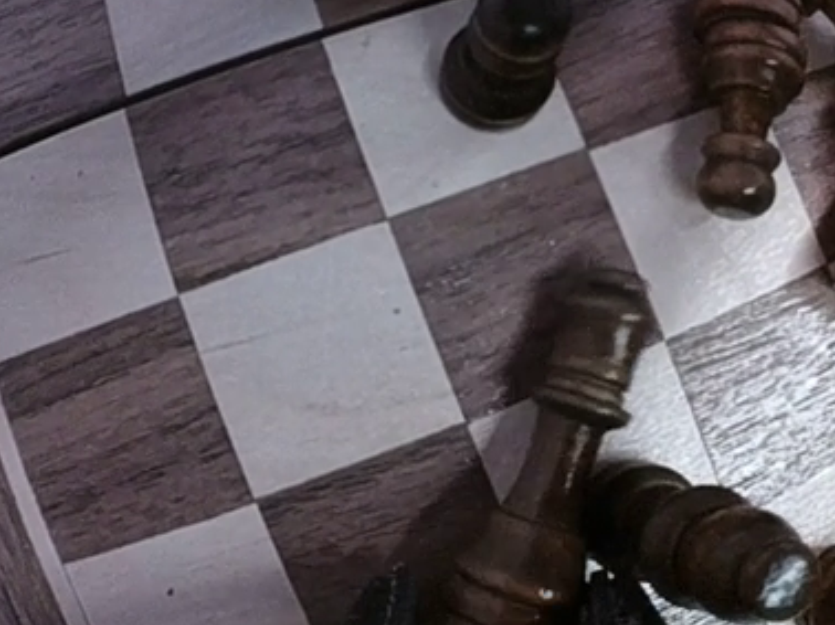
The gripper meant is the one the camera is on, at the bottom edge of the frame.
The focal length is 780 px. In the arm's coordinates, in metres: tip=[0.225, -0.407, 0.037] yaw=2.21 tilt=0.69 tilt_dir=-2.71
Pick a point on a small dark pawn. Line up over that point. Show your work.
Small dark pawn: pixel (747, 5)
Spot straight below the gripper: (502, 608)
Gap right in the picture ≈ 0.035 m
Gap up in the picture ≈ 0.081 m
Picture right, in the arm's axes = (cos(yaw), sin(yaw)) = (cos(2.21), sin(2.21)) = (-0.597, 0.803)
Picture up, in the arm's axes = (-sin(yaw), cos(yaw)) = (-0.803, -0.597)
Move = gap right · picture right + gap up · picture up = 0.035 · (-0.597, 0.803) + 0.081 · (-0.803, -0.597) = (-0.086, -0.020) m
Target = tip + move = (0.225, -0.407) + (-0.086, -0.020) = (0.139, -0.427) m
Length of the move = √((-0.086)² + (-0.020)²) = 0.088 m
Already lined up (within 0.02 m)? 0.088 ≥ 0.02, so no
